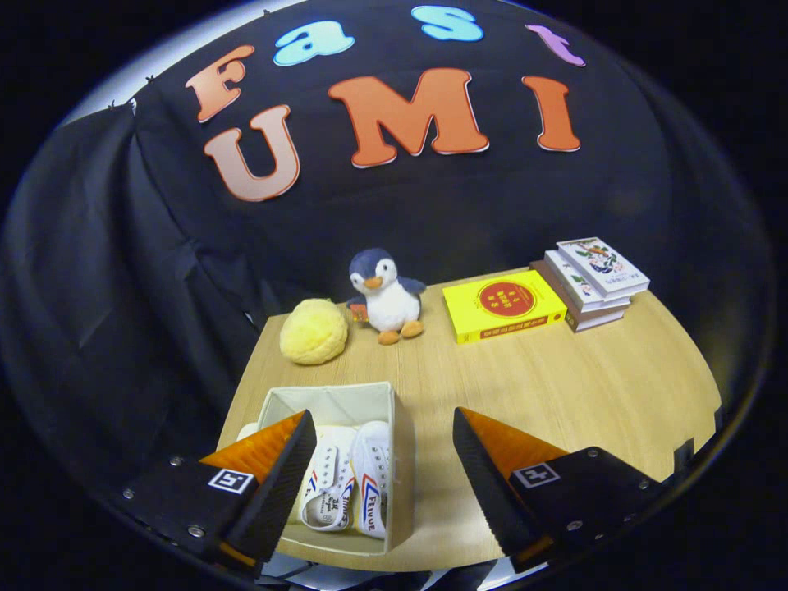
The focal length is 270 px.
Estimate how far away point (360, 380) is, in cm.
53.1
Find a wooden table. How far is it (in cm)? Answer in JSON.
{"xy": [552, 386], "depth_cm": 39.4}
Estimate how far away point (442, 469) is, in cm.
33.3
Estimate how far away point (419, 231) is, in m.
0.727
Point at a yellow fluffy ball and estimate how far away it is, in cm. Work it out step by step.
Location: (313, 331)
Edge pixels: (280, 332), (348, 332)
Apparent size = 348 - 280 = 68 px
True size ≈ 15.2 cm
Distance = focal length · true size / apparent size = 270 · 15.2 / 68 = 60.4 cm
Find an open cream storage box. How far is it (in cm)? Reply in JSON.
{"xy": [331, 400], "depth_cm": 36.7}
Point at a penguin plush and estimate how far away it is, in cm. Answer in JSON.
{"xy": [386, 297], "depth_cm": 56.6}
